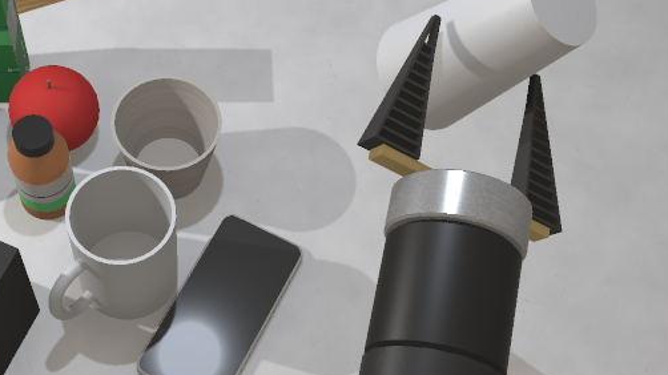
> From this vantage point, how far off is the cup @ [168, 130]? Reply in plain English.
From the viewpoint of this photo, the cup @ [168, 130] is 921mm away.
> distance camera the spot at [378, 202]
Reply in plain English.
From the lens, the spot at [378, 202] is about 928mm away.
> What depth does the camera see the spot at [81, 266] at? Reply in plain English.
The z-distance from the camera to the spot at [81, 266] is 769mm.
> What distance separates the spot at [526, 298] from the camera? Reply in plain English.
The spot at [526, 298] has a depth from the camera of 902mm.
> How far from the camera would you say the spot at [579, 60] is? Reply in plain English.
The camera's distance to the spot at [579, 60] comes out to 1021mm.
> Say whether the spot at [156, 188] sits closer to the lens than the spot at [465, 262] does.
no
> distance camera the spot at [332, 230]
Reply in plain English.
The camera's distance to the spot at [332, 230] comes out to 910mm.
